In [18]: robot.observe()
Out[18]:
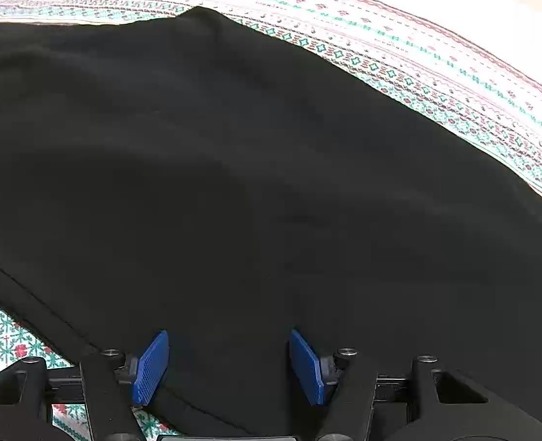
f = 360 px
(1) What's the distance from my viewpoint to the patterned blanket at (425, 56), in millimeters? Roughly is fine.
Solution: 279
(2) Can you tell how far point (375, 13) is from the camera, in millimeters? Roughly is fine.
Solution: 326
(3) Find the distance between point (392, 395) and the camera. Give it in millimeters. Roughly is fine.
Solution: 87
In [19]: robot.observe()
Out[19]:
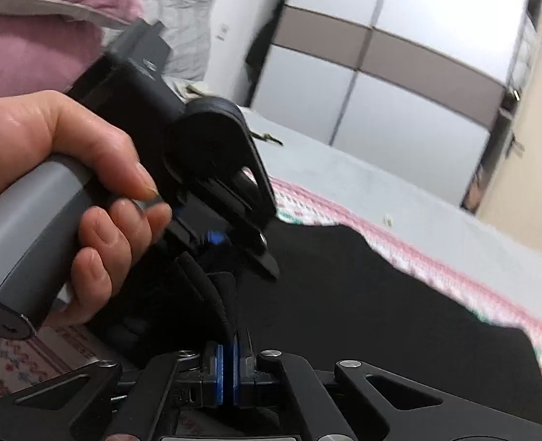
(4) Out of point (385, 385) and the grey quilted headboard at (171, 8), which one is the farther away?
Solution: grey quilted headboard at (171, 8)
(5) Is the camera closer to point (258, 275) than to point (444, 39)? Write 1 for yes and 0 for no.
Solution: 1
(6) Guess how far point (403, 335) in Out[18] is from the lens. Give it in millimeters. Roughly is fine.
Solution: 129
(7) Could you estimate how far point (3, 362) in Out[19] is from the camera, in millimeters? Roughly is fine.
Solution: 140
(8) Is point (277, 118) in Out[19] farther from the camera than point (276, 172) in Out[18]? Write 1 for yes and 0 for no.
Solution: 1
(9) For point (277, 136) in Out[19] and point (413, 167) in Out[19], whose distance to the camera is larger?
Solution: point (413, 167) in Out[19]
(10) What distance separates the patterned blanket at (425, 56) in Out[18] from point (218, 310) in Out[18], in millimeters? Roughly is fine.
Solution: 278
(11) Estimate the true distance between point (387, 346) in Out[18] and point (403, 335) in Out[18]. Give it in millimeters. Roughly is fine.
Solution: 8
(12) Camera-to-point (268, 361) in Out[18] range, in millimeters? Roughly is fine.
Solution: 122
